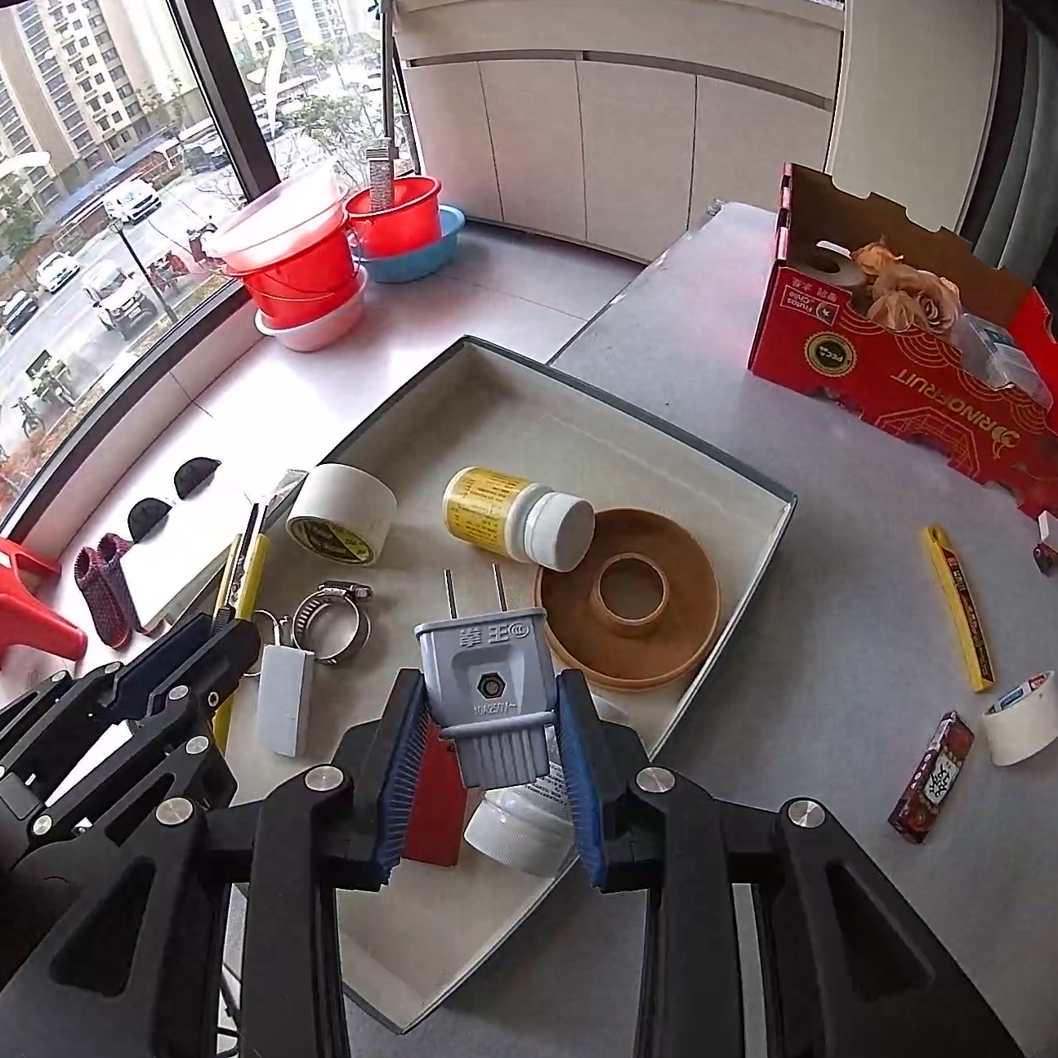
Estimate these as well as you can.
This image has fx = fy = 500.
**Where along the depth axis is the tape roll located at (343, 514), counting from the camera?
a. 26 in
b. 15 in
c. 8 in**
c

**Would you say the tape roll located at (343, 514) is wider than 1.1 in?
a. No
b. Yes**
b

